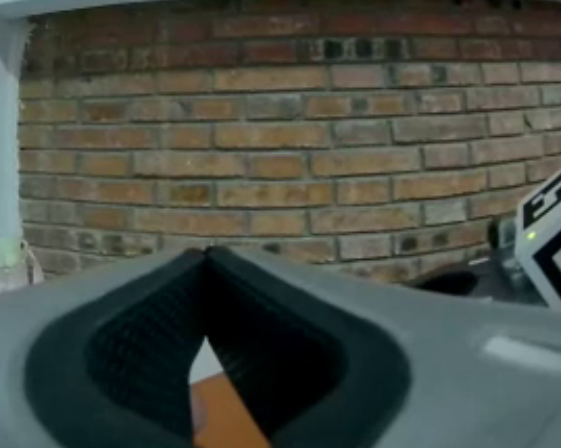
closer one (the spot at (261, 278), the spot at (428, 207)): the spot at (261, 278)
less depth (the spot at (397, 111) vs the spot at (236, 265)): the spot at (236, 265)
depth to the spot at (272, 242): 68.1 centimetres
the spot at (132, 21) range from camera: 52.4 centimetres
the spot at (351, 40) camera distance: 58.5 centimetres
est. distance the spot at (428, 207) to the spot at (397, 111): 21.7 centimetres
